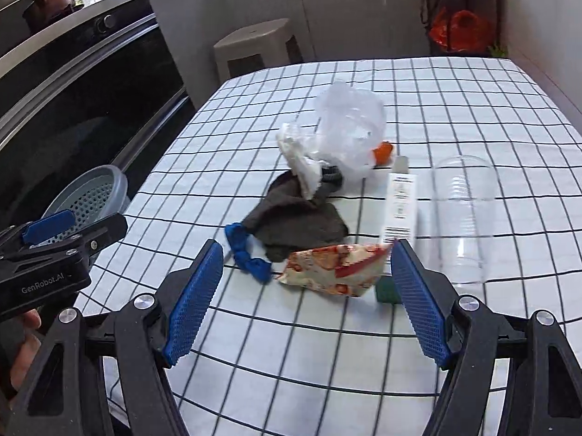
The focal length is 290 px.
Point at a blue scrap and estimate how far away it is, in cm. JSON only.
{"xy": [244, 256], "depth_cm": 25.6}
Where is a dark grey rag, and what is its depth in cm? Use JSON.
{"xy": [301, 224], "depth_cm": 26.0}
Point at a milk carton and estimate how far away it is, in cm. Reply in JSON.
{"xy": [400, 205], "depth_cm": 21.5}
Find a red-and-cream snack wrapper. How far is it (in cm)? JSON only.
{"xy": [338, 270], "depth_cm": 17.0}
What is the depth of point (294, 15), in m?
1.117
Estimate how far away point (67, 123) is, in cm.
49.0
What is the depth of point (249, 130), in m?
0.455
